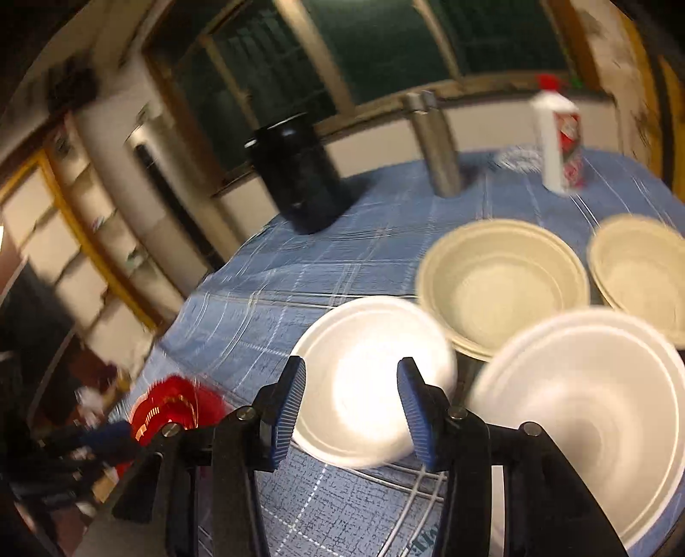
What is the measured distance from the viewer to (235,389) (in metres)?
0.282

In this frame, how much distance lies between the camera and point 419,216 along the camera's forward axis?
1.285ft

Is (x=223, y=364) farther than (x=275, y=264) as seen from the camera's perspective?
No

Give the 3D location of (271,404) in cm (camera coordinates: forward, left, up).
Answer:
(8.5, 2.8, -3.9)

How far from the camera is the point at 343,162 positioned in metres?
1.364

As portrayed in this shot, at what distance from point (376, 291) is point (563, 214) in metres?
0.274

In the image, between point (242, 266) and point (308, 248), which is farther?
point (242, 266)

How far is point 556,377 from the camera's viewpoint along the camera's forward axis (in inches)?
4.40

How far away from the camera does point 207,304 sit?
18.45 inches

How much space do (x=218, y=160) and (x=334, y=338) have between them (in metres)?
2.246

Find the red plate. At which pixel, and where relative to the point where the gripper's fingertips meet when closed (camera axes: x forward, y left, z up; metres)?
(175, 406), offset (0.134, 0.224, -0.106)

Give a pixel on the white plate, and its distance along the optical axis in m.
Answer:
[364,385], 0.194 m

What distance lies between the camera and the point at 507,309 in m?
0.205

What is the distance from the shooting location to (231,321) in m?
0.396

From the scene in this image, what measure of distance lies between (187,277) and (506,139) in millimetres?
2474

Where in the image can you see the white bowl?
(590, 406)

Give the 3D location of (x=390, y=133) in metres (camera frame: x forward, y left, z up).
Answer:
(1.143, -0.209, 0.814)

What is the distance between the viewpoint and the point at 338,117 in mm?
1258

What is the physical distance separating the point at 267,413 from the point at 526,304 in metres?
0.223

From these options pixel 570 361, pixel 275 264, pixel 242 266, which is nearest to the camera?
pixel 570 361
